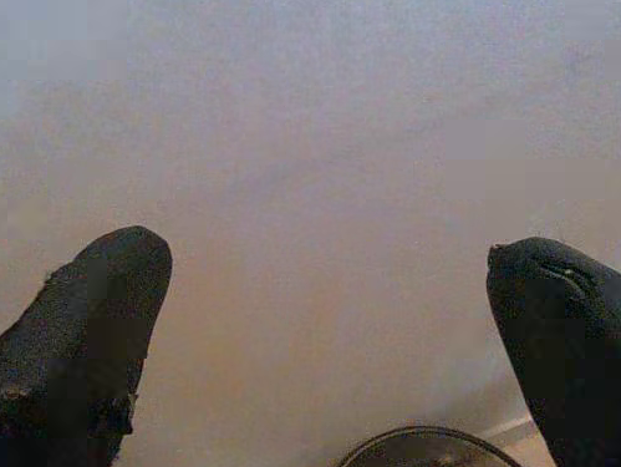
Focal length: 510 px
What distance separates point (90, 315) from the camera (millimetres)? roughly 68 mm
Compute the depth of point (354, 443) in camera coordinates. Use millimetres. roughly 506 mm
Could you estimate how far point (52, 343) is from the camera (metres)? roughly 0.06 m
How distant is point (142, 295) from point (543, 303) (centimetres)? roughly 7 cm
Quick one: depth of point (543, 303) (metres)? roughly 0.08 m
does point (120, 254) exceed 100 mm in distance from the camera no
